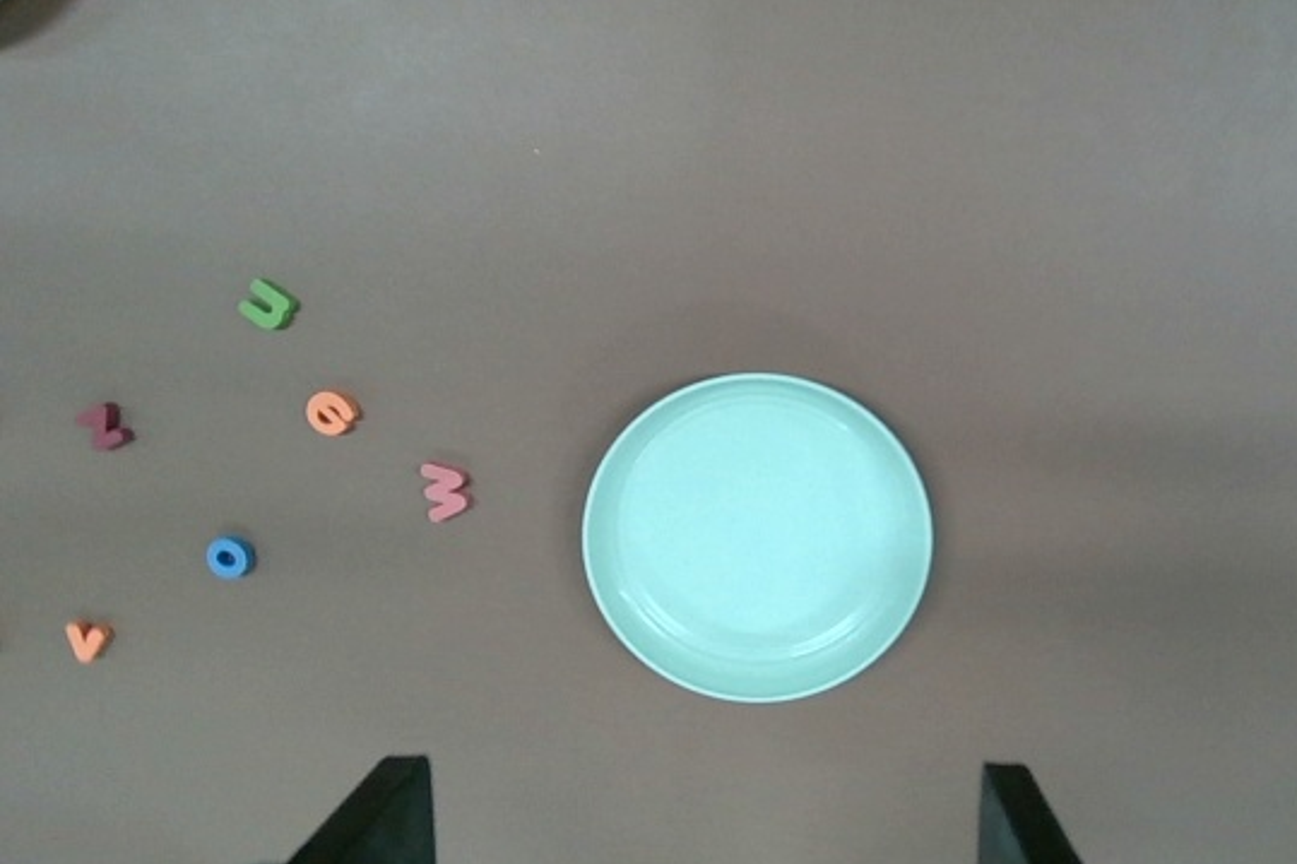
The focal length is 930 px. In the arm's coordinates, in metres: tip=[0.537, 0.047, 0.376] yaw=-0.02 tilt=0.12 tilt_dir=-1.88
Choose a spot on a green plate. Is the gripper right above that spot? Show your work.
Green plate: pixel (759, 537)
Spot straight below the gripper: (771, 400)
Gap right in the picture ≈ -0.009 m
Gap up in the picture ≈ -0.084 m
Picture right, in the arm's axes = (cos(yaw), sin(yaw)) = (cos(-0.02), sin(-0.02)) = (1.000, -0.020)
Picture up, in the arm's axes = (-sin(yaw), cos(yaw)) = (0.020, 1.000)
Move = gap right × picture right + gap up × picture up = -0.009 × (1.000, -0.020) + (-0.084) × (0.020, 1.000) = (-0.011, -0.084) m
New position = tip + move = (0.537, 0.047) + (-0.011, -0.084) = (0.526, -0.037) m
Length of the move = √((-0.011)² + (-0.084)²) = 0.085 m
Lined up (within 0.02 m)? 0.085 ≥ 0.02, so no
